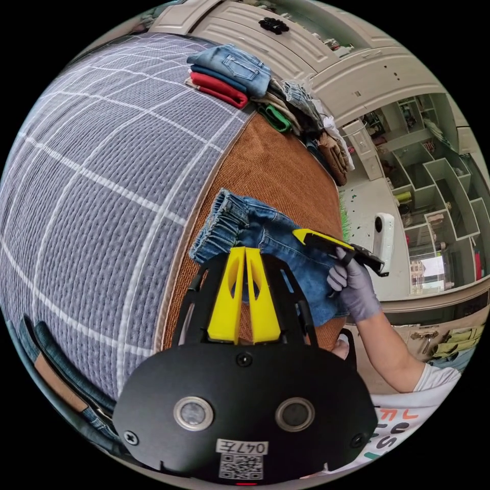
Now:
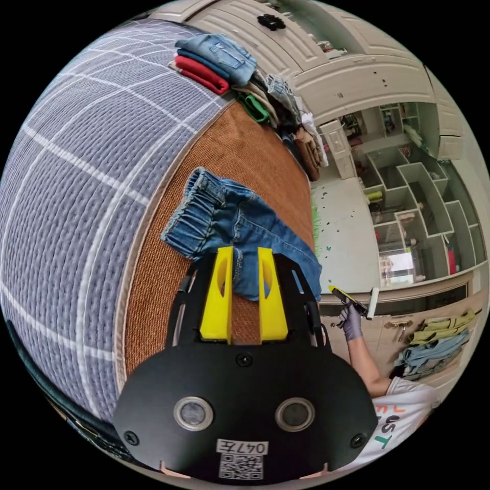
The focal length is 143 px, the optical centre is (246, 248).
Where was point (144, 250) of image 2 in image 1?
[183, 265]
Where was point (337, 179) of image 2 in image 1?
[365, 181]
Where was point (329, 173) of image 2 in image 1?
[357, 175]
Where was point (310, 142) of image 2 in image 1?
[334, 147]
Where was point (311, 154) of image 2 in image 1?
[336, 159]
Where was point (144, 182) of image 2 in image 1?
[180, 204]
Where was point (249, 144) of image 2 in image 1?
[274, 156]
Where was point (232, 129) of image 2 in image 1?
[256, 143]
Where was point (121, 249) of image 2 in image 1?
[163, 264]
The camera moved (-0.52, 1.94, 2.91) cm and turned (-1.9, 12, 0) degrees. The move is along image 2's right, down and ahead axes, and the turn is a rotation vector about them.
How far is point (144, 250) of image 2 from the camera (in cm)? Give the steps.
In image 1: (183, 265)
Lens distortion: too large to triangulate
Depth by eye ≈ 18.9 cm
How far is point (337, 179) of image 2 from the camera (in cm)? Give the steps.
In image 1: (365, 181)
Lens distortion: too large to triangulate
Depth by eye ≈ 209.3 cm
